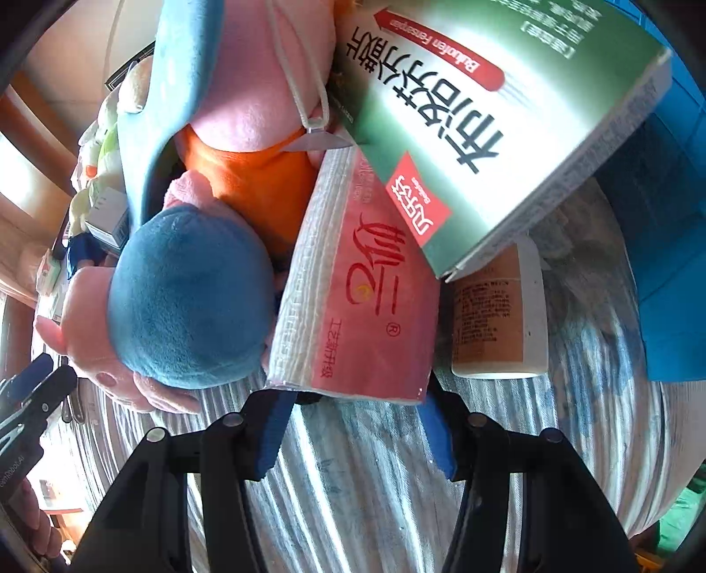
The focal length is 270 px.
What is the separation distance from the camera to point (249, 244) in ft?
0.359

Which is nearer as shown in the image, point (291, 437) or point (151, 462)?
point (151, 462)

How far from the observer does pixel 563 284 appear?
0.137 m

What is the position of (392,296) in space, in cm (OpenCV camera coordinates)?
(1.2, -0.1, 7.9)

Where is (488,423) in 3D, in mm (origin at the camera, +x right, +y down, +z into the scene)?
(43, 39, 71)

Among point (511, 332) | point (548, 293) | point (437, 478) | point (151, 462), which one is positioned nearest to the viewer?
point (151, 462)

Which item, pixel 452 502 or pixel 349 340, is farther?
pixel 452 502

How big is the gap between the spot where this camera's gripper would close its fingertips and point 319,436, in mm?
45

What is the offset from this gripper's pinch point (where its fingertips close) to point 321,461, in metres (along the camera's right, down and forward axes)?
(-0.018, 0.054, 0.001)

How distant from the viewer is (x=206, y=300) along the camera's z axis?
3.75 inches

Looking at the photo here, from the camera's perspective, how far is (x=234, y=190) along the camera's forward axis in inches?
4.18

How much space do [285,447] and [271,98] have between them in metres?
0.168

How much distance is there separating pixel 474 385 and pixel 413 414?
0.037m

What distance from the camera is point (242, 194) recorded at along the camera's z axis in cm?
10.8

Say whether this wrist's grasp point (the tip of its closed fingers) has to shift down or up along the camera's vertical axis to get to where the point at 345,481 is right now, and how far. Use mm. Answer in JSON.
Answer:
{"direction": "down", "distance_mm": 64}

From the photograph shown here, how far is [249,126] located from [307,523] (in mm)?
201

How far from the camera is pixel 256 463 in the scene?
63 millimetres

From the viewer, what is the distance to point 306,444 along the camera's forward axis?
135 millimetres

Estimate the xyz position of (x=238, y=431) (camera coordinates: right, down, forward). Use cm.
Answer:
(-3.4, 4.0, 7.0)

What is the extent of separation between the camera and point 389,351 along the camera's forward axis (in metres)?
0.077

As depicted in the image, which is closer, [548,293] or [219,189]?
[219,189]

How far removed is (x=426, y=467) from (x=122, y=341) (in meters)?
0.164

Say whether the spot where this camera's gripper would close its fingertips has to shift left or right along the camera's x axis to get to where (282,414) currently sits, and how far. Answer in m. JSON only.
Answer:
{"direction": "left", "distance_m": 0.025}

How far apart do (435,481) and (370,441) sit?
44 mm

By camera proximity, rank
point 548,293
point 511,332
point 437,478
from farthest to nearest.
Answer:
point 548,293 > point 437,478 > point 511,332

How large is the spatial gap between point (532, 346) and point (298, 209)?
0.396 feet

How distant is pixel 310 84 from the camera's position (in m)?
0.070
